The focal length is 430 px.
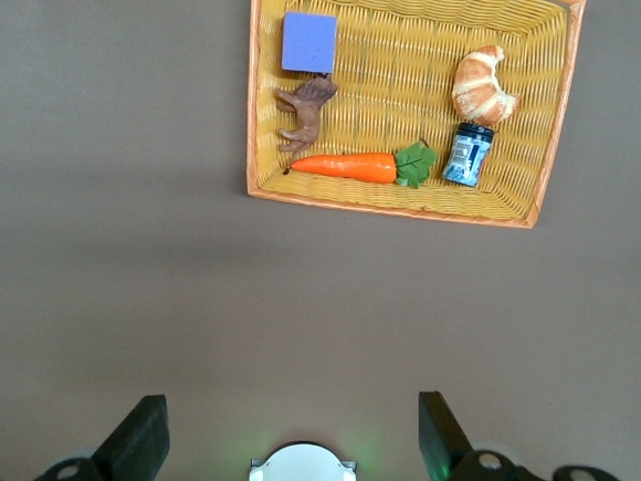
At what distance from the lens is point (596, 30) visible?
0.568 meters

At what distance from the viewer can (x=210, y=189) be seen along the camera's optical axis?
23.87 inches

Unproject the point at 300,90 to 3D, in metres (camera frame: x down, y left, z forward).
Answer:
(-0.191, 0.026, 0.544)

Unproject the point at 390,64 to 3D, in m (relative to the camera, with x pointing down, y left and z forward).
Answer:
(-0.234, -0.094, 0.569)

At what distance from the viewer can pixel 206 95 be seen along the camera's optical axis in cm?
57.2

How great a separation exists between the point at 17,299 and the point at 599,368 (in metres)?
0.944

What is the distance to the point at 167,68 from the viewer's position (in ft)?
1.839

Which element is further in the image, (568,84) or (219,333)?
(219,333)

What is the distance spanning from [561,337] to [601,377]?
115mm

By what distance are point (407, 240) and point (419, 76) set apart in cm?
23.0

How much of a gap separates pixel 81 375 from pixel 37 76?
44.7cm

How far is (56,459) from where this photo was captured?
723 mm

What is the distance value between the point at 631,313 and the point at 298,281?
1.791ft

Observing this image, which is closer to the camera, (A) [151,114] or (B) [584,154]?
(A) [151,114]

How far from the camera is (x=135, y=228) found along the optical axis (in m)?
0.617

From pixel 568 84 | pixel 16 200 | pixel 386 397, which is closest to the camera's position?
pixel 568 84

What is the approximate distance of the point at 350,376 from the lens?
0.700 meters

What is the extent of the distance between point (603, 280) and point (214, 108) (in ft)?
2.120

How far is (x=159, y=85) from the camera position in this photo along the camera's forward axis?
566mm

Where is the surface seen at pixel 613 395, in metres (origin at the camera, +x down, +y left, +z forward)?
(0.270, -0.511, 0.733)

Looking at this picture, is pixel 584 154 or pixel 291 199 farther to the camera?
pixel 584 154

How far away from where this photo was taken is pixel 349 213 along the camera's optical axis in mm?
624

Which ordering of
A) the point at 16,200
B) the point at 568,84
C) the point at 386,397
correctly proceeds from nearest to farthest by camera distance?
the point at 568,84
the point at 16,200
the point at 386,397
